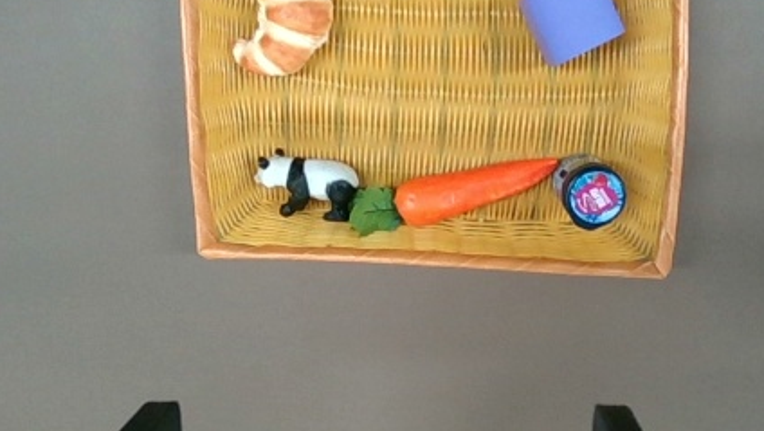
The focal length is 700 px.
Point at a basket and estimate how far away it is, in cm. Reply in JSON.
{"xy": [431, 80], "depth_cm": 61.3}
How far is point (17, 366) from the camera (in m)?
0.678
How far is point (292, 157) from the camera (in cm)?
61.0
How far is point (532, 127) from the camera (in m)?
0.614
